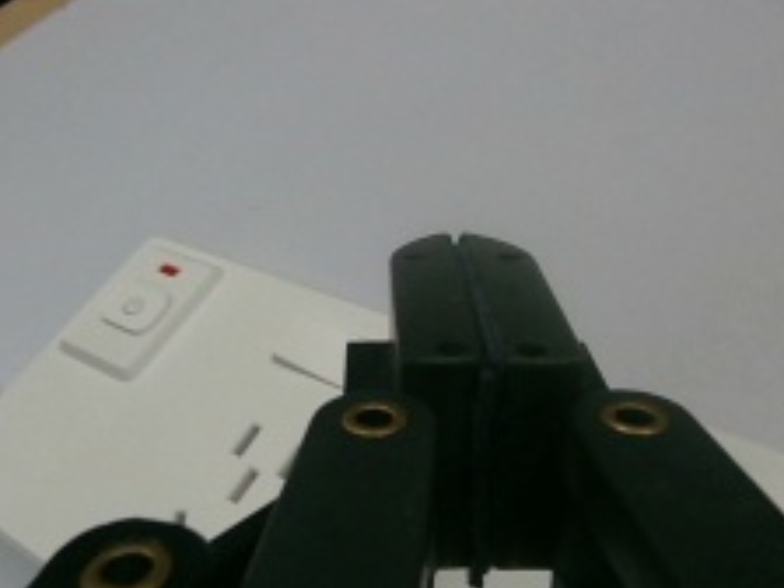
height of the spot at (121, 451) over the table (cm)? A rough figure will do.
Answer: 2 centimetres.
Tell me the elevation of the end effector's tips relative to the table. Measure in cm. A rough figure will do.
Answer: 7 centimetres.
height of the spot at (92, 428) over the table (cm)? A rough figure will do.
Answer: 2 centimetres.
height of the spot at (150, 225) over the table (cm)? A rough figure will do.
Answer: 0 centimetres.
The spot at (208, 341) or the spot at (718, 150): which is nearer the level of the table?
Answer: The spot at (718, 150).
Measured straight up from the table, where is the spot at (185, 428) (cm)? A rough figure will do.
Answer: 2 centimetres.
